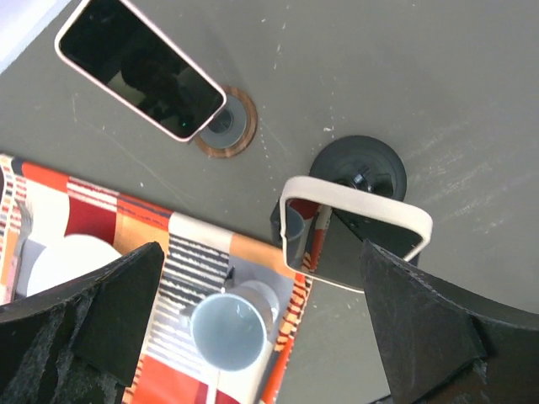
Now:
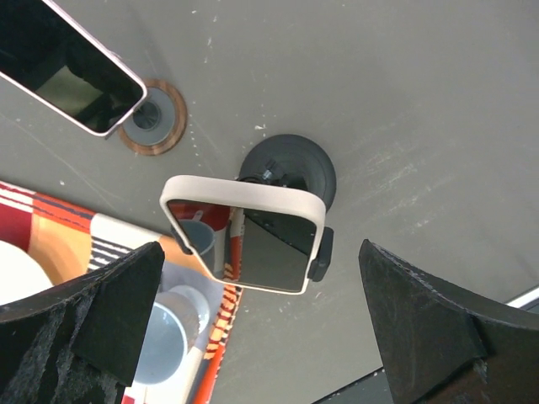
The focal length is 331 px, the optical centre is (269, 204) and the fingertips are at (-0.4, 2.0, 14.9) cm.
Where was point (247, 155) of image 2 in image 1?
[316, 156]
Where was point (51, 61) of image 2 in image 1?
[145, 75]
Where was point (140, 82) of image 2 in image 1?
[221, 90]
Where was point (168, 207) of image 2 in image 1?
[286, 204]
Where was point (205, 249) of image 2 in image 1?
[294, 236]
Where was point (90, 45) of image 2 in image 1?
[181, 60]
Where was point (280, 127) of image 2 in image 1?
[349, 128]
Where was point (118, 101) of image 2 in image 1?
[199, 109]
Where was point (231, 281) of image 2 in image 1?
[307, 271]
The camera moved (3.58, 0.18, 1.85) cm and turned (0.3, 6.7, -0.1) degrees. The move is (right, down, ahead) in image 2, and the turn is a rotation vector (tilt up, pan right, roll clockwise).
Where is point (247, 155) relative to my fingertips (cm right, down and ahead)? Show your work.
In image 1: (316, 156)
Lens distortion: small
Corrected for the turn = (316, 156) rotated by (-0.3, -6.7, 0.1) degrees = (277, 158)
Disparity in x = 277 − 247 = 30 px
Pixels from centre = 277 − 269 = 8 px
Depth = (focal length × move right − pixels from centre × move ahead) ÷ disparity = (331 × 3.58 − 8 × 1.85) ÷ 30 = (1184.98 − 14.8) ÷ 30 = 1170.18 ÷ 30 = 39.0 cm
Right of the camera = (x − centre x) × depth ÷ focal length = (247 − 269) × 39.0 ÷ 331 = -2.6 cm
Down from the camera = (y − centre y) × depth ÷ focal length = (155 − 204) × 39.0 ÷ 331 = -5.8 cm
Offset = (right, down, depth) − fingertips = (-2.6, -5.8, 39.0) − (-0.4, 2.0, 14.9) = (-2.2, -7.8, 24.1) cm
If I closed now, would that point be between the fingertips? no
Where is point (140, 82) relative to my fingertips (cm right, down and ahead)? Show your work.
In image 1: (221, 90)
Lens distortion: small
Corrected for the turn = (221, 90) rotated by (-0.3, -6.7, 0.1) degrees = (181, 89)
Disparity in x = 181 − 140 = 41 px
Pixels from centre = 181 − 269 = -88 px
Depth = (focal length × move right − pixels from centre × move ahead) ÷ disparity = (331 × 3.58 − (-88) × 1.85) ÷ 41 = (1184.98 − (-162.8)) ÷ 41 = 1347.78 ÷ 41 = 32.9 cm
Right of the camera ≈ -13.0 cm
Down from the camera ≈ -12.4 cm
Offset = (right, down, depth) − fingertips = (-13.0, -12.4, 32.9) − (-0.4, 2.0, 14.9) = (-12.6, -14.4, 18.0) cm
If I closed now, would that point be between the fingertips? no
